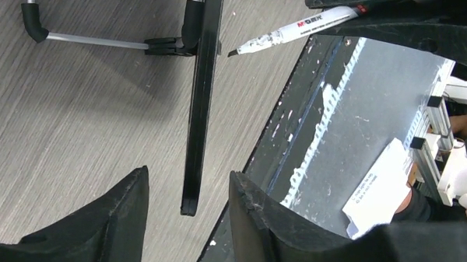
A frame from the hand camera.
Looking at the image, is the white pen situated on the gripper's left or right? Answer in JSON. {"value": "right"}
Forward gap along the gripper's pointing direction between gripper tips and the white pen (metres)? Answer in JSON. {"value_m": 0.105}
